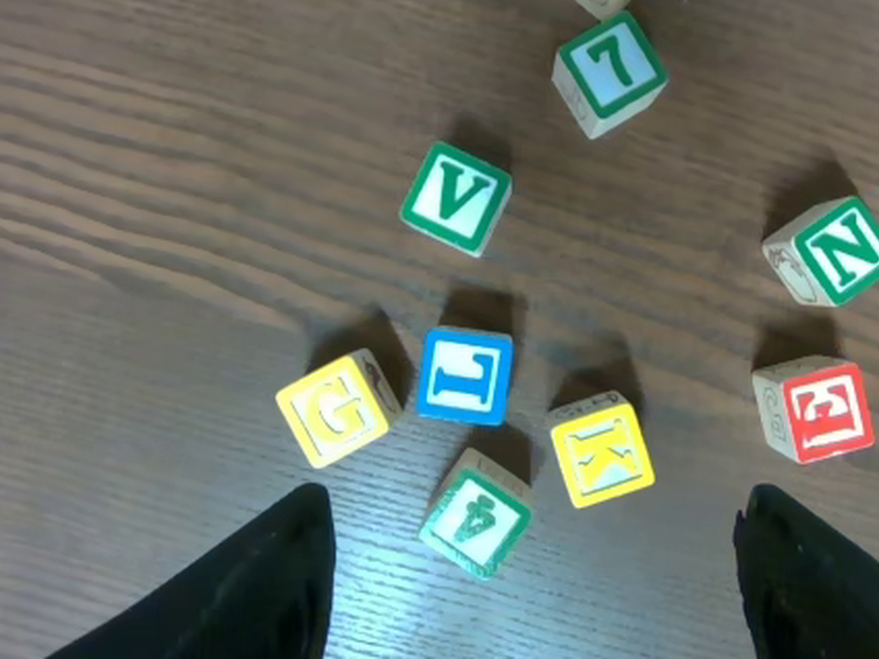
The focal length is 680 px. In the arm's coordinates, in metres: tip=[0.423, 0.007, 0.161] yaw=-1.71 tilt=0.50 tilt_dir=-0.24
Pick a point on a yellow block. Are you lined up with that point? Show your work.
Yellow block: at (598, 440)
Going straight down, the gripper lands at: (506, 401)
Offset right in the picture: about 0.032 m
Offset up in the picture: about -0.013 m
Picture right, in the arm's axes = (cos(yaw), sin(yaw)) = (cos(-1.71), sin(-1.71)) = (-0.139, -0.990)
Picture up, in the arm's axes = (-sin(yaw), cos(yaw)) = (0.990, -0.139)
Move = offset right * picture right + offset up * picture up = 0.032 * (-0.139, -0.990) + (-0.013) * (0.990, -0.139) = (-0.017, -0.030) m
New position = tip + move = (0.423, 0.007) + (-0.017, -0.030) = (0.406, -0.023) m
Length of the move = sqrt((-0.017)^2 + (-0.030)^2) = 0.034 m
Lined up (within 0.02 m)? 0.034 >= 0.02, so no
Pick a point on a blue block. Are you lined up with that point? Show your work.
Blue block: at (469, 357)
Going straight down, the gripper lands at: (506, 401)
Offset right in the picture: about -0.013 m
Offset up in the picture: about 0.015 m
Picture right, in the arm's axes = (cos(yaw), sin(yaw)) = (cos(-1.71), sin(-1.71)) = (-0.139, -0.990)
Picture up, in the arm's axes = (-sin(yaw), cos(yaw)) = (0.990, -0.139)
Move = offset right * picture right + offset up * picture up = -0.013 * (-0.139, -0.990) + 0.015 * (0.990, -0.139) = (0.017, 0.011) m
New position = tip + move = (0.423, 0.007) + (0.017, 0.011) = (0.440, 0.018) m
Length of the move = sqrt(0.017^2 + 0.011^2) = 0.02025 m
Lined up (within 0.02 m)? 0.02025 >= 0.02, so no
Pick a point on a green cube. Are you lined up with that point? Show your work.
Green cube: at (459, 193)
Going straight down, the gripper lands at: (506, 401)
Offset right in the picture: about -0.017 m
Offset up in the picture: about 0.071 m
Picture right, in the arm's axes = (cos(yaw), sin(yaw)) = (cos(-1.71), sin(-1.71)) = (-0.139, -0.990)
Picture up, in the arm's axes = (-sin(yaw), cos(yaw)) = (0.990, -0.139)
Move = offset right * picture right + offset up * picture up = -0.017 * (-0.139, -0.990) + 0.071 * (0.990, -0.139) = (0.073, 0.007) m
New position = tip + move = (0.423, 0.007) + (0.073, 0.007) = (0.496, 0.014) m
Length of the move = sqrt(0.073^2 + 0.007^2) = 0.073 m
Lined up (within 0.02 m)? 0.073 >= 0.02, so no
